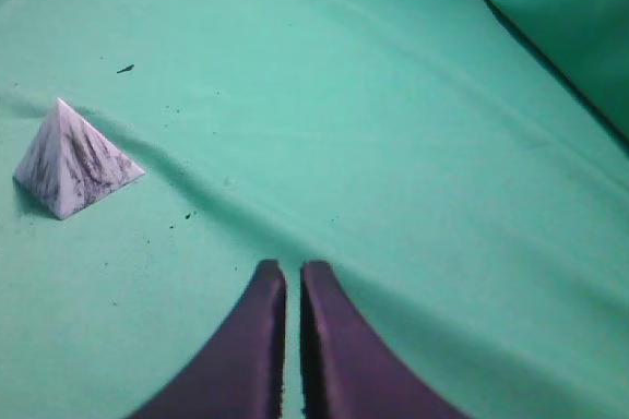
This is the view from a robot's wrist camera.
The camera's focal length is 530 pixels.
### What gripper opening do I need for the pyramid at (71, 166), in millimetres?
56 millimetres

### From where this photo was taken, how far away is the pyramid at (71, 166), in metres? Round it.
0.33 metres

